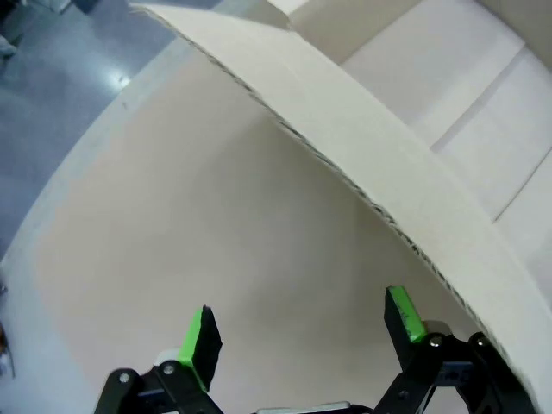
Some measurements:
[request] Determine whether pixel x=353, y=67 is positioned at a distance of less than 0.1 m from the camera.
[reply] No.
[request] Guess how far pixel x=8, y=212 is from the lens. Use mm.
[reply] About 1604 mm.
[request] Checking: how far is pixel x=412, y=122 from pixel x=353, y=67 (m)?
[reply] Roughly 0.083 m.
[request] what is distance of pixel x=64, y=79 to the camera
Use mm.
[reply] Estimated at 1600 mm.
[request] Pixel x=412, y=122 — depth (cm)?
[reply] Close to 27.2 cm.
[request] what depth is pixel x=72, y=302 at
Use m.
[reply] Looks like 0.352 m.
